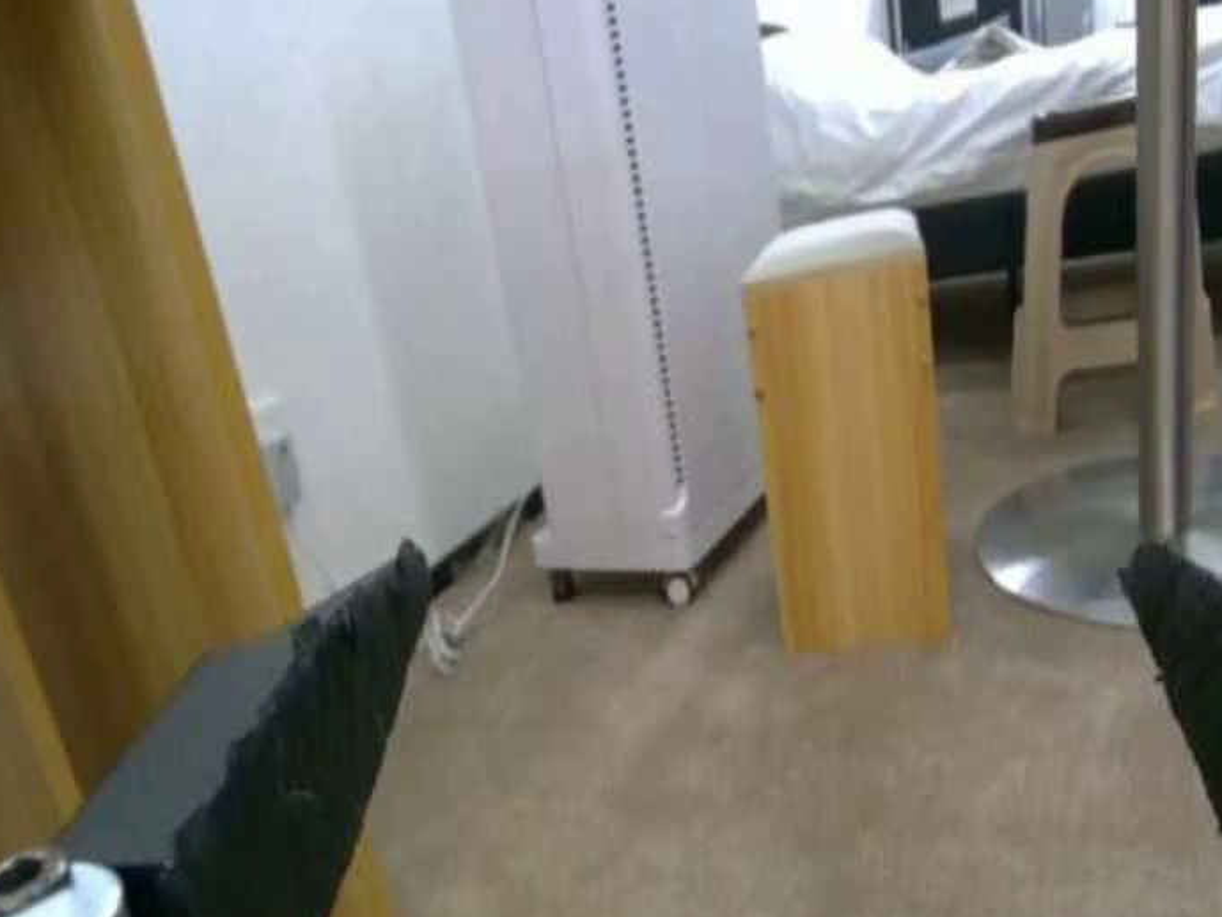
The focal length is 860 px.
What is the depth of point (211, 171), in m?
1.264
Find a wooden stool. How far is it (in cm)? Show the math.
Position in the image: (839, 313)
Opposite edges: (762, 440), (937, 423)
Size in pixels = sqrt((937 - 762)**2 + (440 - 423)**2) = 176 px
True size ~ 22.1 cm
Distance = focal length * true size / size in pixels = 860 * 22.1 / 176 = 108.0 cm
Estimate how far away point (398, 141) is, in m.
1.592
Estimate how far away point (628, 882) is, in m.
0.890
